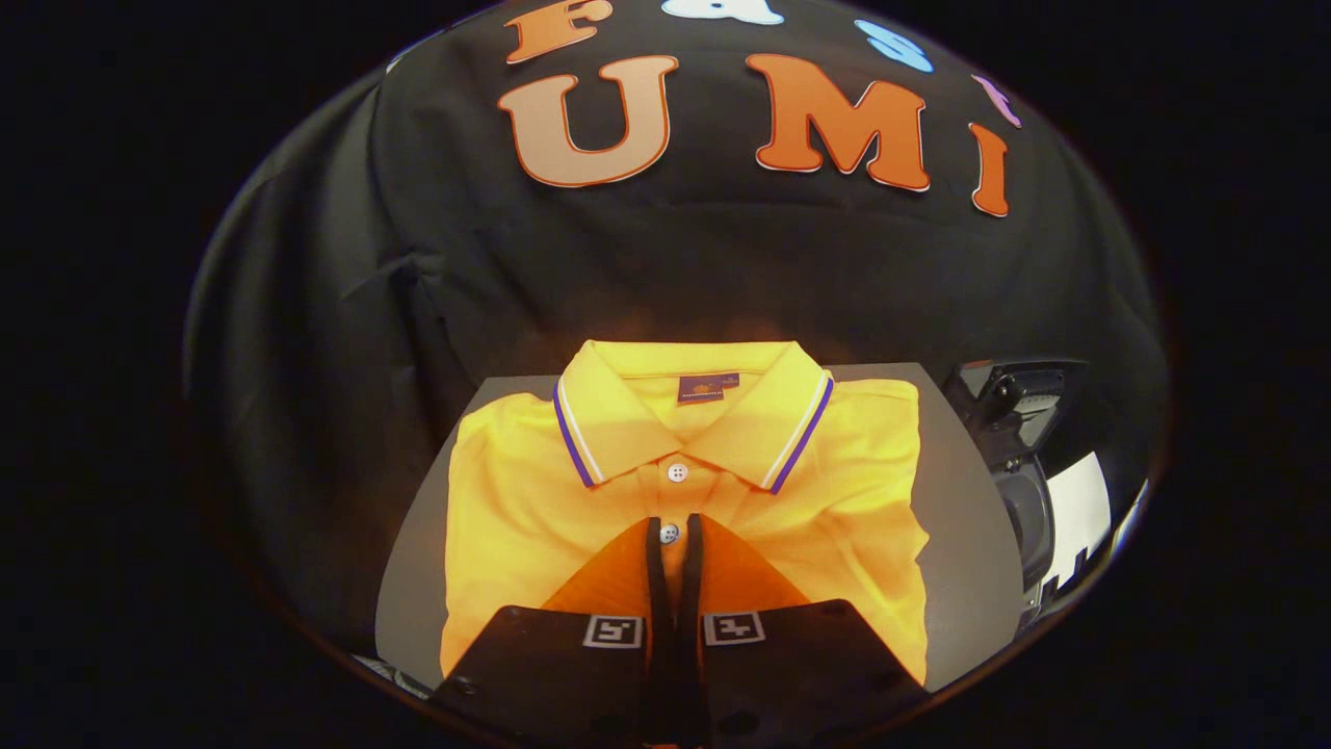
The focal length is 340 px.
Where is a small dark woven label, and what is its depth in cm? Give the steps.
Position in the image: (708, 387)
Opposite edges: (678, 390), (738, 386)
Span in pixels = √((738 - 678)² + (390 - 386)²) = 60 px
Real span ≈ 4.0 cm
Distance from the camera = focal length · real span / span in pixels = 340 · 4.0 / 60 = 22.7 cm
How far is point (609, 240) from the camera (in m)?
0.553
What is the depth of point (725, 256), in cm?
57.4
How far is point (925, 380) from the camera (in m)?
0.227
